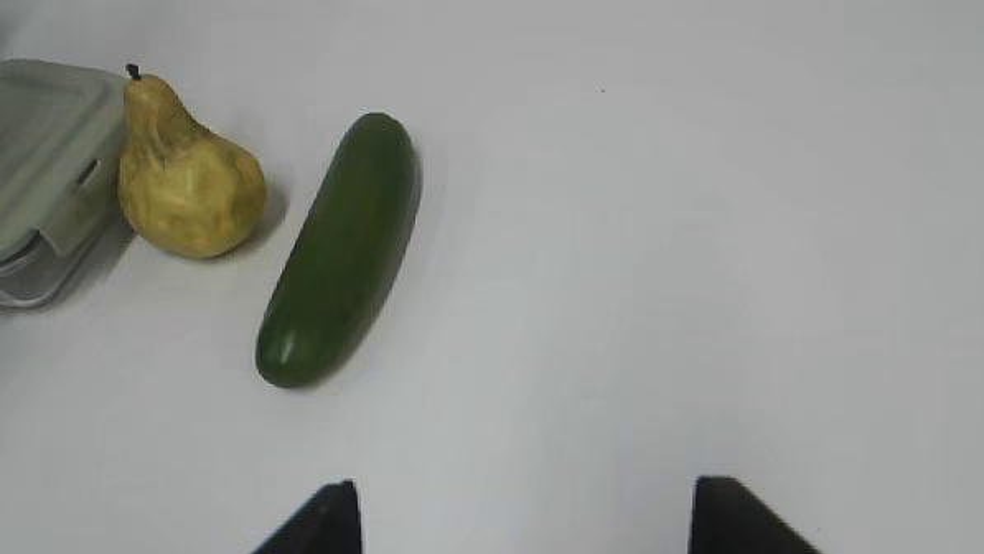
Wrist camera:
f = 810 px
- If the cucumber at column 342, row 248 and the pear at column 187, row 173 were packed in a box in reverse order from how the photo shows them, which side would the pear at column 187, row 173 be on, right or left?
- right
- Which direction, left or right in the image, do you nudge the pear at column 187, row 173 to move it farther from the cucumber at column 342, row 248?
- left
